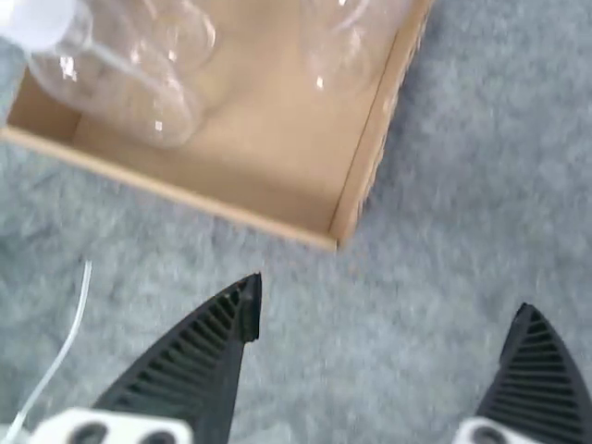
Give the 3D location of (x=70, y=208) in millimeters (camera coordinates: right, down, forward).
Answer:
(-129, -8, 231)

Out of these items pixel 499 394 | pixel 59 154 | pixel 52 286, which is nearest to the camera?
pixel 499 394

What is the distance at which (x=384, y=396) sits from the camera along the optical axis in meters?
0.231

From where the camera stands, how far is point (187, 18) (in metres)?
0.231

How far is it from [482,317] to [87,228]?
22.3 cm

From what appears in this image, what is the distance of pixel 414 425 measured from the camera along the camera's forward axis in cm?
23.0

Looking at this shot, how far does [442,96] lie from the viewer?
0.773 feet

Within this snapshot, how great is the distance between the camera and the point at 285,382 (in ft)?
0.755

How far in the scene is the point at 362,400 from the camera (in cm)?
23.0

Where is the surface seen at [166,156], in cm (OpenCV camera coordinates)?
(-7.6, -3.7, 23.1)

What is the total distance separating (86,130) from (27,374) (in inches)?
5.41

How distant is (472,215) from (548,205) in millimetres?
43

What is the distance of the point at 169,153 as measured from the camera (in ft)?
0.757

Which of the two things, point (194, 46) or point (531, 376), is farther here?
point (194, 46)

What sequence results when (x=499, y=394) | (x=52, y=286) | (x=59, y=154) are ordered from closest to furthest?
(x=499, y=394)
(x=59, y=154)
(x=52, y=286)

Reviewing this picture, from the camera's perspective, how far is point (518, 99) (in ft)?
0.774

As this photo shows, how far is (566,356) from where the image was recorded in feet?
0.297

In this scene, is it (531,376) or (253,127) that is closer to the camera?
(531,376)

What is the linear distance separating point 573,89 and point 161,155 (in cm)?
23.4

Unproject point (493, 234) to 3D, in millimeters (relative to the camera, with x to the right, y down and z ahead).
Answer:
(105, 6, 233)

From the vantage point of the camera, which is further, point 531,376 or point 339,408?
point 339,408

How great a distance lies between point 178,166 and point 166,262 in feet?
0.176

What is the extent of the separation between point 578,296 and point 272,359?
17.3 centimetres
